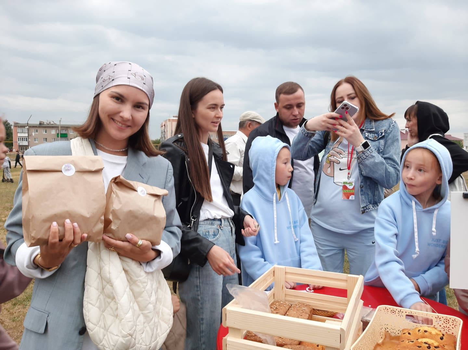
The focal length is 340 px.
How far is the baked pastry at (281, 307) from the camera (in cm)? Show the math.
Opposite edges: (269, 306), (290, 306)
Actual size ≈ 9.7 cm
Size in pixels = 290 − 269 = 21 px
Distance from the camera = focal length × actual size ÷ size in pixels = 340 × 9.7 ÷ 21 = 157.0 cm
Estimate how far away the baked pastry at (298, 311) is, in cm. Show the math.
Opposite edges: (288, 309), (312, 314)
Actual size ≈ 11.4 cm
Size in pixels = √((312 − 288)² + (314 − 309)²) = 25 px
Distance from the camera = focal length × actual size ÷ size in pixels = 340 × 11.4 ÷ 25 = 155.0 cm
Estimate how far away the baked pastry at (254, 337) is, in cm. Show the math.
Opposite edges: (243, 338), (263, 342)
Actual size ≈ 7.4 cm
Size in pixels = √((263 − 243)² + (342 − 338)²) = 20 px
Distance from the camera = focal length × actual size ÷ size in pixels = 340 × 7.4 ÷ 20 = 125.8 cm
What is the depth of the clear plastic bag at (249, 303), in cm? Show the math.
Opposite edges: (240, 285), (275, 346)
Actual size ≈ 27.7 cm
Size in pixels = √((275 − 240)² + (346 − 285)²) = 70 px
Distance from the camera = focal length × actual size ÷ size in pixels = 340 × 27.7 ÷ 70 = 134.5 cm
